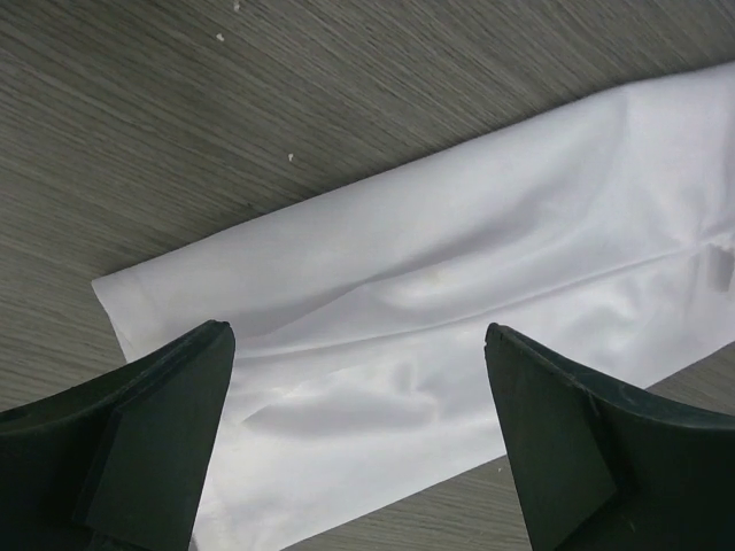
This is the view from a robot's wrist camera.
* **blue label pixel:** not in the image
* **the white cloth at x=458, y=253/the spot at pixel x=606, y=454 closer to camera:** the spot at pixel x=606, y=454
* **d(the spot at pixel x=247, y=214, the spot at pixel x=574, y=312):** 21.1 cm
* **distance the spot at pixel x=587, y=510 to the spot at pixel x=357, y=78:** 19.0 cm
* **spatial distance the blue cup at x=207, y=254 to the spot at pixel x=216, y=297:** not found
